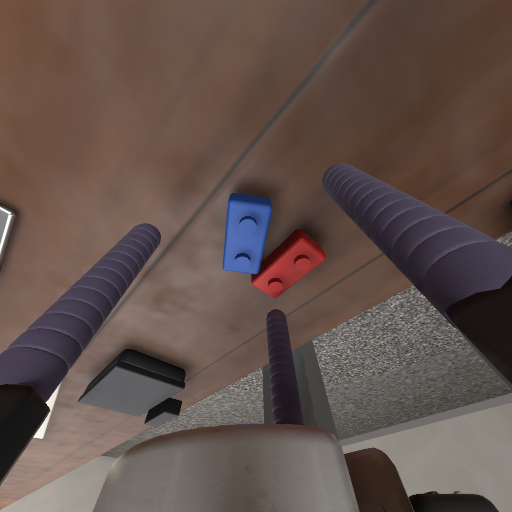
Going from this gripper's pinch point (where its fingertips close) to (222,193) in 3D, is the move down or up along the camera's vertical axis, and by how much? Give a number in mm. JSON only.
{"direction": "up", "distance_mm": 40}

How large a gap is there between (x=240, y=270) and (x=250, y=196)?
2.27 inches

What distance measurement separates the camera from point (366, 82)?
0.368 ft

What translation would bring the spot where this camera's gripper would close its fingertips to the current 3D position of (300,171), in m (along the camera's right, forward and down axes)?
(0.032, -0.003, -0.053)

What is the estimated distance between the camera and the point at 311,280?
0.20 m

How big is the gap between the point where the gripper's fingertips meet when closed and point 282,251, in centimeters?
2.9

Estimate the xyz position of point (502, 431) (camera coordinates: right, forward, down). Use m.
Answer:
(2.650, 2.200, 1.887)

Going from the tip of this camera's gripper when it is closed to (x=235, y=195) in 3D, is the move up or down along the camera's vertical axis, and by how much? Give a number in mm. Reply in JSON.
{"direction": "up", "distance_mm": 37}

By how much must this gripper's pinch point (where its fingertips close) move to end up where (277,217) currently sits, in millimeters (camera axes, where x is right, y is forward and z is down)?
(19, 16, -25)

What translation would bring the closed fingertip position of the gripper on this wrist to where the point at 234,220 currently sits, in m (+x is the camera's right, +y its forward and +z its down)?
(-0.012, -0.002, -0.020)

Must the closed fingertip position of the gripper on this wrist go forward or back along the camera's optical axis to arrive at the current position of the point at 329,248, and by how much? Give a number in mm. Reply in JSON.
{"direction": "forward", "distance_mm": 33}

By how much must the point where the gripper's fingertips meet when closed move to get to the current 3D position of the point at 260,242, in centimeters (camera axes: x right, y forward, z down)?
(0.6, 0.8, -0.6)

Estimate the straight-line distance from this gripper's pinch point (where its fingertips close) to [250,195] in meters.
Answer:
0.04

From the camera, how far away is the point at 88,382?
304mm

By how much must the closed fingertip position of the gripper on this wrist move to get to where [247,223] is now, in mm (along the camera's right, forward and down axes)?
(-3, -6, -17)

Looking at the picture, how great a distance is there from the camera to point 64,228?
16.0 centimetres

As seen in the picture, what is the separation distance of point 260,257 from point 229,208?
0.04 meters

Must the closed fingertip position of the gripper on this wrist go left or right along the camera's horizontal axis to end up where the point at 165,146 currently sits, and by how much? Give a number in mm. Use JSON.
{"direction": "left", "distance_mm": 54}

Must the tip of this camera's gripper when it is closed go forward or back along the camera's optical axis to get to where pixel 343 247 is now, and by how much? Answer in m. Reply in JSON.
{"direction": "forward", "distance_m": 0.033}

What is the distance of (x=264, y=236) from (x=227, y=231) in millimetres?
26
